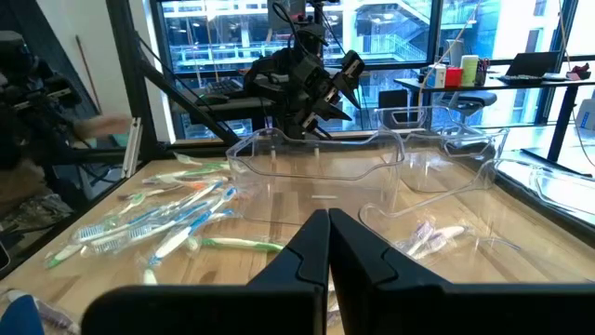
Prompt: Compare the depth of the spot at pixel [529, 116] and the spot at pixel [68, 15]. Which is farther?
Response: spot at pixel [529, 116]

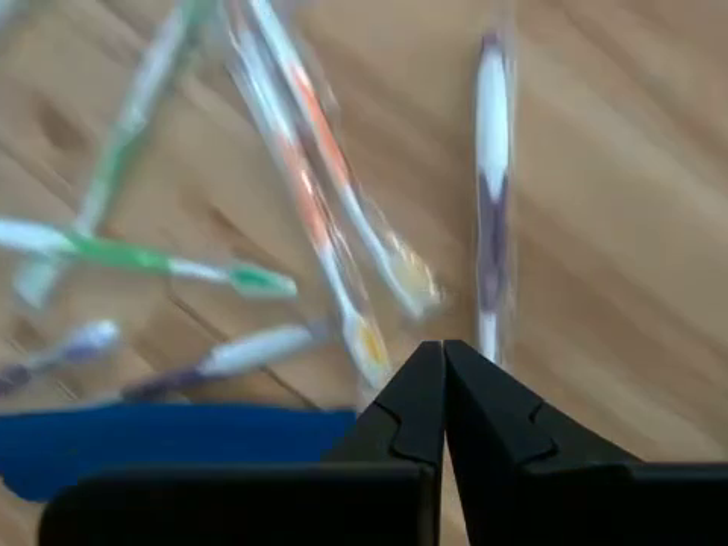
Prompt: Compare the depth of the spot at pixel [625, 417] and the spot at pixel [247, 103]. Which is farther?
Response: spot at pixel [247, 103]

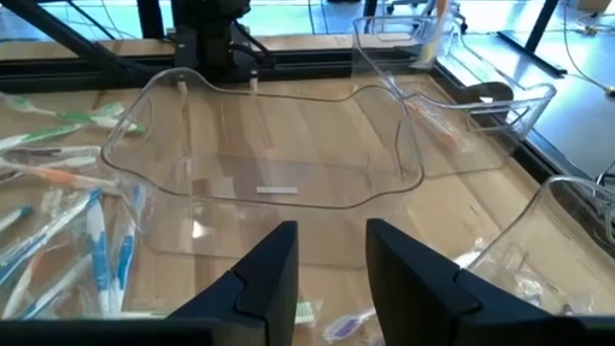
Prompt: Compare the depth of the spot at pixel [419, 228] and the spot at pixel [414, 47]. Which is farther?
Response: spot at pixel [414, 47]

